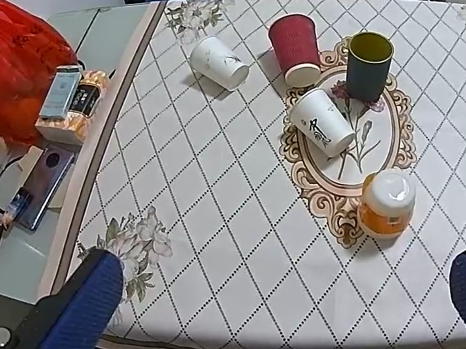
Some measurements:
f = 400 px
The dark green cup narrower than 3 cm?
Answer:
No.
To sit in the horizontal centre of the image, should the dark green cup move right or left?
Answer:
left
